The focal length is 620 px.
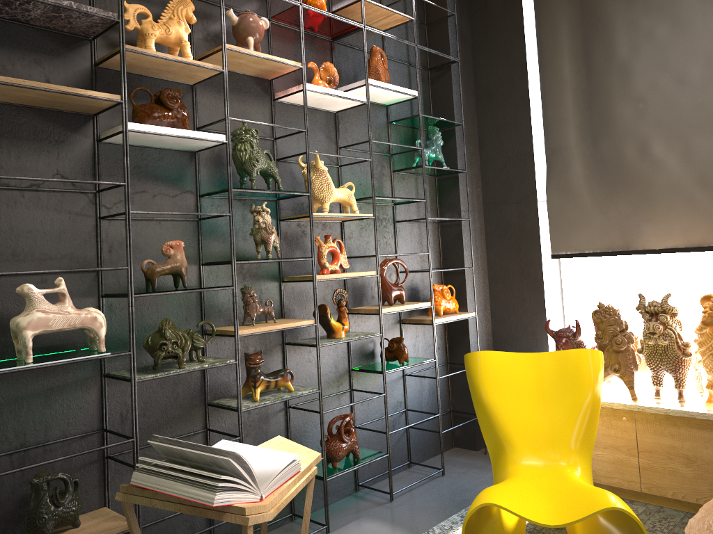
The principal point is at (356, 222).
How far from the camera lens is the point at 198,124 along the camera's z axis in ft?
10.0

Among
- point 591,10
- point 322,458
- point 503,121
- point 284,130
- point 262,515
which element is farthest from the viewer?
point 503,121

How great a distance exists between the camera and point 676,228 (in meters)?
3.67

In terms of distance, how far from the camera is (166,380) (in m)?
2.82

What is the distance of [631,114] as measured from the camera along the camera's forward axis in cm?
383

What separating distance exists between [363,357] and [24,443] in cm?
193

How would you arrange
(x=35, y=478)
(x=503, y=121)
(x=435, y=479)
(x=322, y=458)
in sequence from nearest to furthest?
(x=35, y=478), (x=322, y=458), (x=435, y=479), (x=503, y=121)

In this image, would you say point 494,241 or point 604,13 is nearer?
point 604,13

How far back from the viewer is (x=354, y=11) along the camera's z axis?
12.6ft

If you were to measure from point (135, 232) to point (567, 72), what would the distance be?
2.97 metres

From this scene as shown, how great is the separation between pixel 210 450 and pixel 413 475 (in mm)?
2137

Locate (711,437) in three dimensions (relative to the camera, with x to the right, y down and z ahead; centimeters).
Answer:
(173, 104, 299)

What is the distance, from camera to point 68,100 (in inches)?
96.1

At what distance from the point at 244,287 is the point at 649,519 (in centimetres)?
230

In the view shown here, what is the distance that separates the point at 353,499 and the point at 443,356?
1239mm

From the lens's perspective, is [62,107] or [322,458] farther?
[322,458]

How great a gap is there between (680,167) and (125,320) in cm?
317

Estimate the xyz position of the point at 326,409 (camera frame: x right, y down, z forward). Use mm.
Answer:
(-169, 1069, 3521)

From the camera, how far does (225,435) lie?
9.91ft

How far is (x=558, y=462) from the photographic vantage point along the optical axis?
273 centimetres

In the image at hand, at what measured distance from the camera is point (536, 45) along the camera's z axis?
4.48 meters

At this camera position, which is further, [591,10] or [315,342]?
[591,10]

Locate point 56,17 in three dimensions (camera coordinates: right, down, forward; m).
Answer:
(-1.20, -0.82, 2.47)
